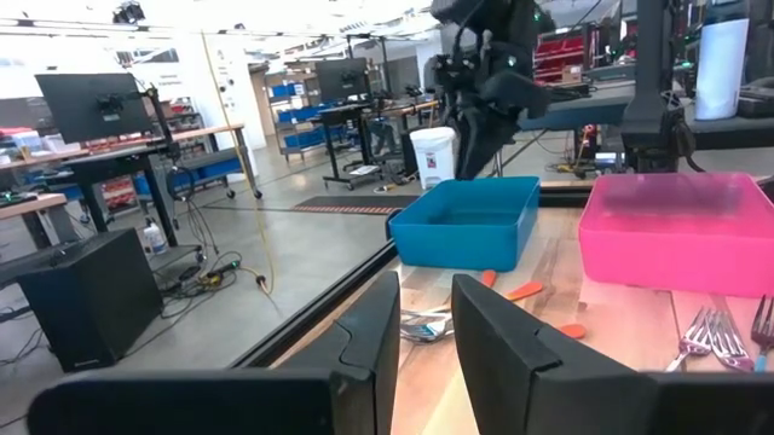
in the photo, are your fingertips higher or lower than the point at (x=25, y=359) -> Higher
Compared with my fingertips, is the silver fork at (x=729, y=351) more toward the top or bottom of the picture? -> Bottom
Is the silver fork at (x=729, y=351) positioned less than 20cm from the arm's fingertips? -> No
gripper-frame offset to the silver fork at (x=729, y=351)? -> Right: 27.4cm, down: 15.8cm, forward: 17.4cm
